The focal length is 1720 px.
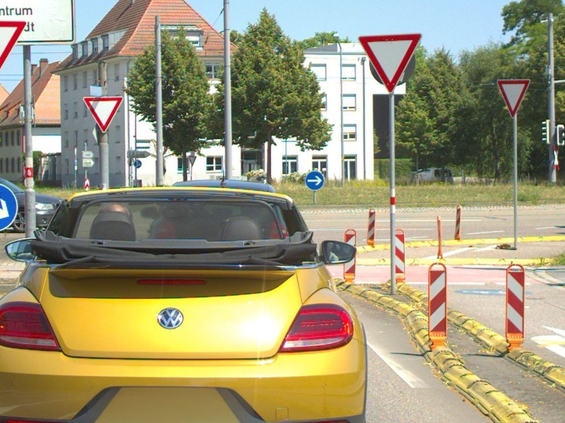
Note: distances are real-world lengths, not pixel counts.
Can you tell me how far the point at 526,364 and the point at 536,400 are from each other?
2220 mm

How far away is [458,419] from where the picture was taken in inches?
424

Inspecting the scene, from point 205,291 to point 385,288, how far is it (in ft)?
49.4

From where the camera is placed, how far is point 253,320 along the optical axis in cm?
739

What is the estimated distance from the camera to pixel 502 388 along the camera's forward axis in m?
11.8

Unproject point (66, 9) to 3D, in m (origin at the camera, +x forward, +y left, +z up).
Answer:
(25.40, 3.20, 2.97)

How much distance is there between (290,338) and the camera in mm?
7351

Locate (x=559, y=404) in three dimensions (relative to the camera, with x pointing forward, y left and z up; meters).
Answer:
(11.62, -1.85, -1.29)

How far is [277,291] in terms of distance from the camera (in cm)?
750

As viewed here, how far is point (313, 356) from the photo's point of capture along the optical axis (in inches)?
293

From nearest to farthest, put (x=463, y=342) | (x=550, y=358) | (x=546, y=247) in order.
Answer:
(x=550, y=358) < (x=463, y=342) < (x=546, y=247)

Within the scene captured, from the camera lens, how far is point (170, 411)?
7.12 m

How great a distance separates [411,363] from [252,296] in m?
6.69

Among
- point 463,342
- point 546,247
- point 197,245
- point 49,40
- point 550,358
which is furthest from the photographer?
point 546,247

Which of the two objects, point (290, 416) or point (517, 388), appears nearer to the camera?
point (290, 416)

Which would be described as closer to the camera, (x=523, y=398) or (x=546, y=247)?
(x=523, y=398)

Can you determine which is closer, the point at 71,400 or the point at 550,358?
the point at 71,400

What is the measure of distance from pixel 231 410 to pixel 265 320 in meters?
0.45

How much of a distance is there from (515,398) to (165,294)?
4.34 meters

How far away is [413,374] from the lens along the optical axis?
13.2 meters

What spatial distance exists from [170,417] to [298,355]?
606 mm

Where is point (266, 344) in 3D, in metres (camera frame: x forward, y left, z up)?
(7.31, 0.07, -0.56)

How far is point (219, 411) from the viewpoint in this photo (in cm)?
713
